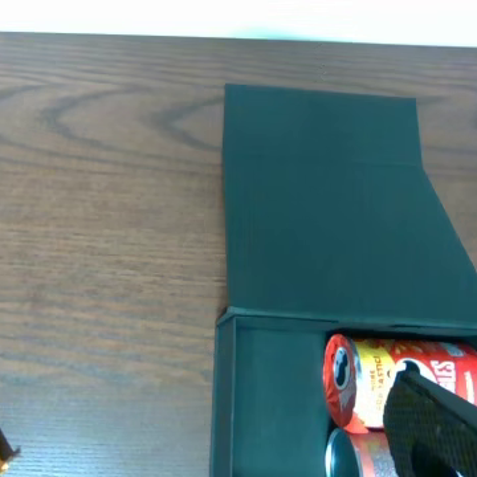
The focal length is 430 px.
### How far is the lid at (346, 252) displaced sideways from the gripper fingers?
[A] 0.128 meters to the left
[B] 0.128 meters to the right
B

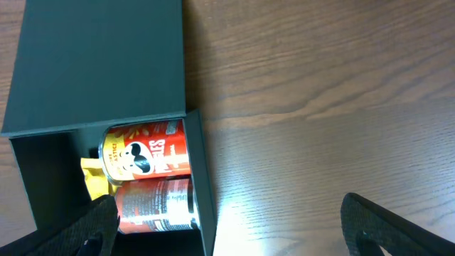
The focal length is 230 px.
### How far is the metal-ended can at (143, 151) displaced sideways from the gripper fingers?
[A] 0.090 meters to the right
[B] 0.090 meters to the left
B

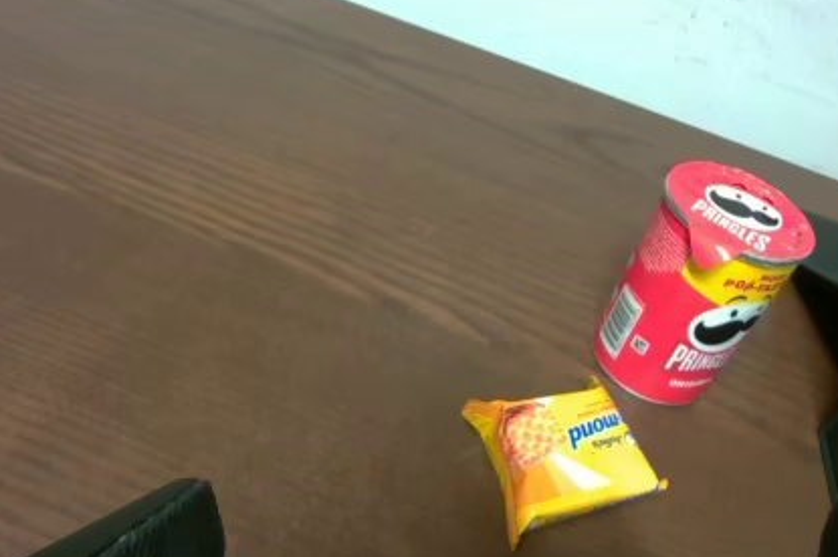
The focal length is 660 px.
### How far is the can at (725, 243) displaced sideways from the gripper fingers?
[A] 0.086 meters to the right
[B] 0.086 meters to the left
A

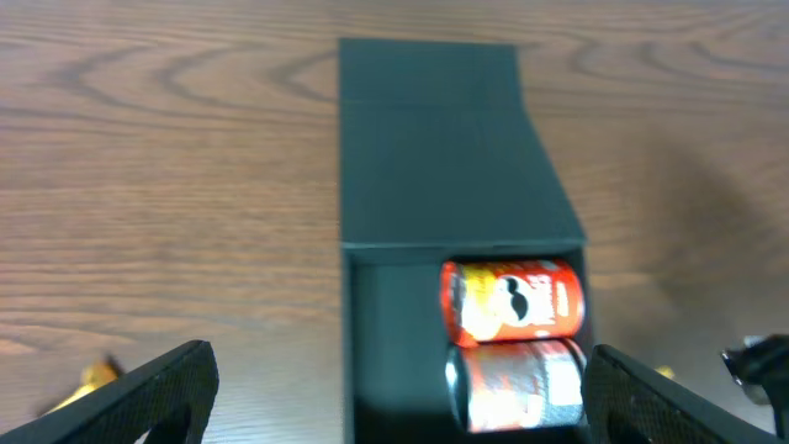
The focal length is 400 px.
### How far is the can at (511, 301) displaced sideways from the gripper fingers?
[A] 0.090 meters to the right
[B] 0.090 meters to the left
A

